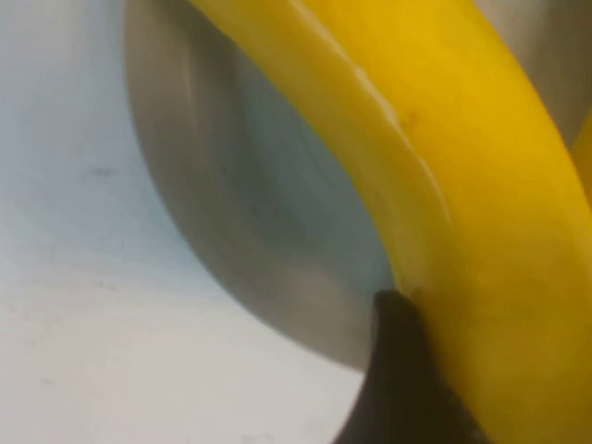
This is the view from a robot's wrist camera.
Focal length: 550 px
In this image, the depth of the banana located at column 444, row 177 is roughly 9.0 centimetres.
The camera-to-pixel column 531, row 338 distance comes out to 9.4 centimetres.
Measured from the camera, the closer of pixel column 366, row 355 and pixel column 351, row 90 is pixel column 351, row 90.
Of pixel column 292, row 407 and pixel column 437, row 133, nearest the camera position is pixel column 437, row 133.
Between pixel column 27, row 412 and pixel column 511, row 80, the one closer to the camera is pixel column 511, row 80.
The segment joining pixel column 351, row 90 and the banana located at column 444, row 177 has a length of 2.0 centimetres.
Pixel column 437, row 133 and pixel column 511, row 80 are 1.4 centimetres apart.
